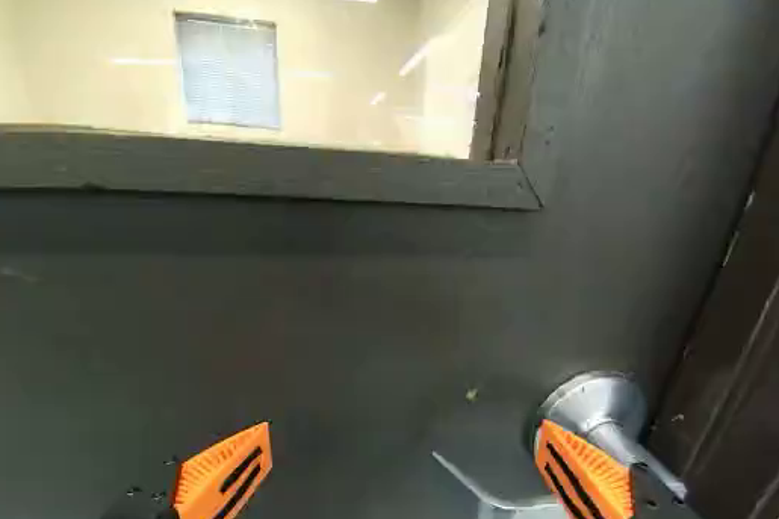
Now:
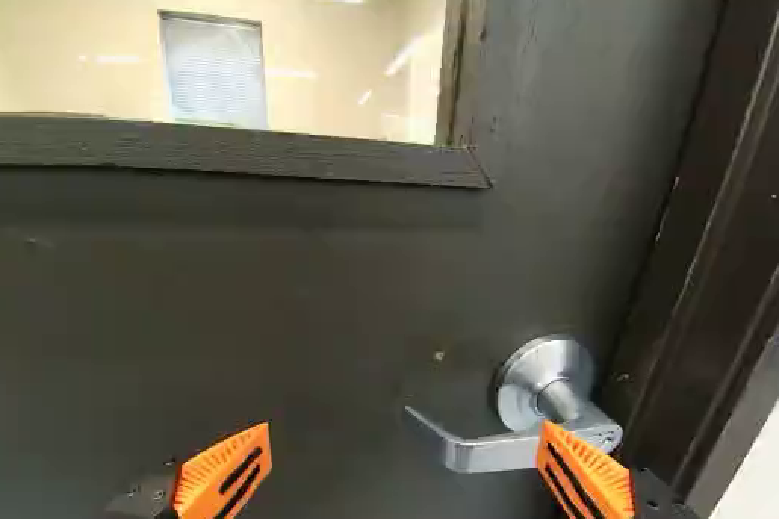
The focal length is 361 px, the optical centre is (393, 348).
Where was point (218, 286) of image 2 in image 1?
[225, 322]
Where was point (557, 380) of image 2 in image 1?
[605, 423]
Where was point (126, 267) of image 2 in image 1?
[119, 302]
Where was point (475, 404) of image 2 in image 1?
[509, 446]
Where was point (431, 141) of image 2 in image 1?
[468, 153]
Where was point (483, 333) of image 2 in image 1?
[522, 369]
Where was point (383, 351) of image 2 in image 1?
[409, 390]
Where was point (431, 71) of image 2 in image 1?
[473, 73]
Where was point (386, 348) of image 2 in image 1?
[413, 387]
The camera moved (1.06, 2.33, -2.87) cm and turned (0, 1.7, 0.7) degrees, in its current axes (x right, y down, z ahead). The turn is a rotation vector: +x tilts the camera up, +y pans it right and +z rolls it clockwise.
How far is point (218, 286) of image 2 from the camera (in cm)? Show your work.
Same point in image 1: (225, 322)
Lens distortion: small
With the camera's turn undone = (225, 322) rotated by (0, -1.7, -0.7) degrees = (211, 324)
Parallax in y = 324 - 286 = 38 px
Pixels from centre = 324 - 348 = -24 px
Depth = (focal length · move down - pixels from centre · move ahead) / parallax = (361 · 2.33 - (-24) · (-2.87)) / 38 = (841.13 - 68.88) / 38 = 772.25 / 38 = 20.3 cm
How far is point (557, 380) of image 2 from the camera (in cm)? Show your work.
Same point in image 1: (605, 423)
Lens distortion: small
With the camera's turn undone = (605, 423) rotated by (0, -1.7, -0.7) degrees = (592, 419)
Parallax in y = 419 - 380 = 39 px
Pixels from centre = 419 - 348 = 71 px
Depth = (focal length · move down - pixels from centre · move ahead) / parallax = (361 · 2.33 - 71 · (-2.87)) / 39 = (841.13 - (-203.77)) / 39 = 1044.9 / 39 = 26.8 cm
